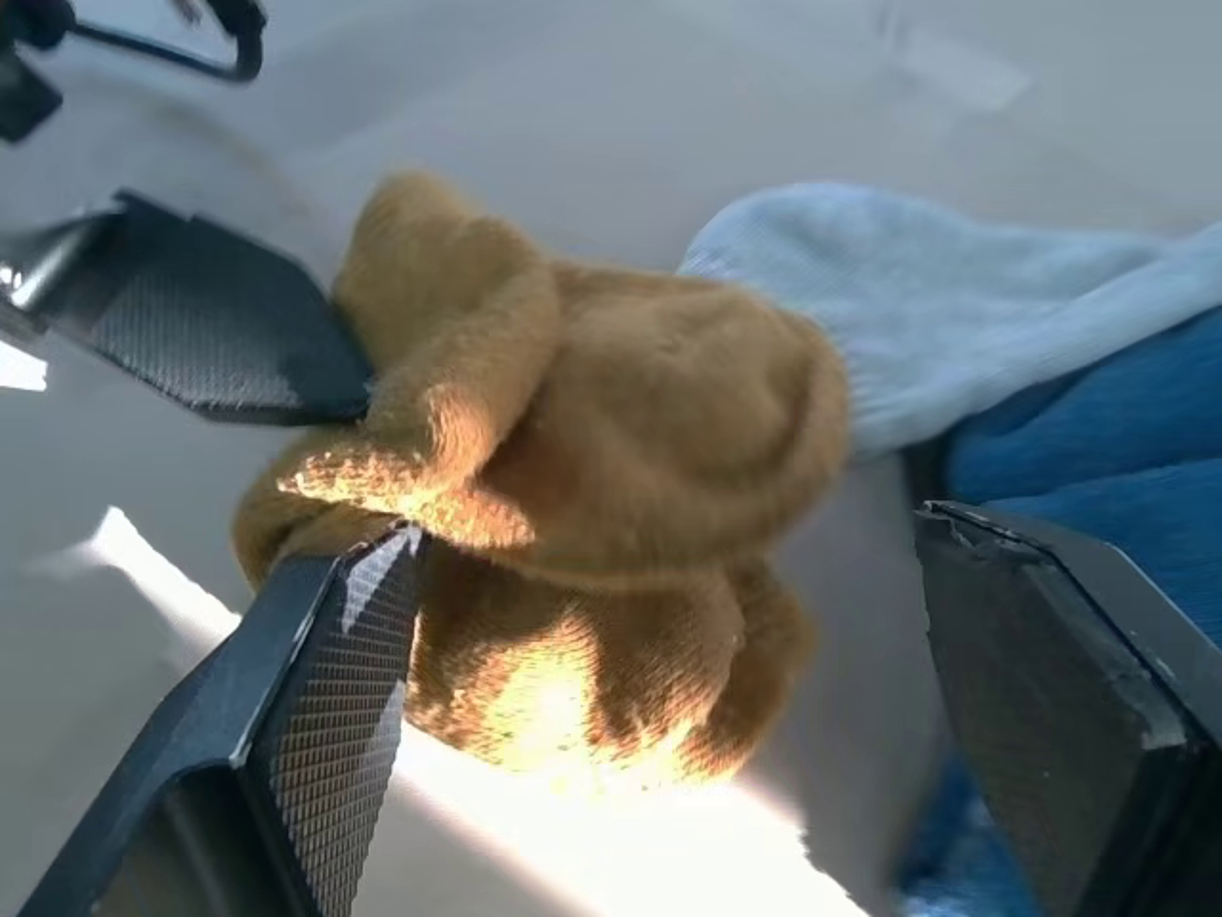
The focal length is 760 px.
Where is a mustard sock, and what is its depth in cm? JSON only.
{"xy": [571, 497], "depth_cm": 9.1}
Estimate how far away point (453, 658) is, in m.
0.104
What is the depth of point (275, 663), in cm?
6.4
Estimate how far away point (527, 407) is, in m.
0.099
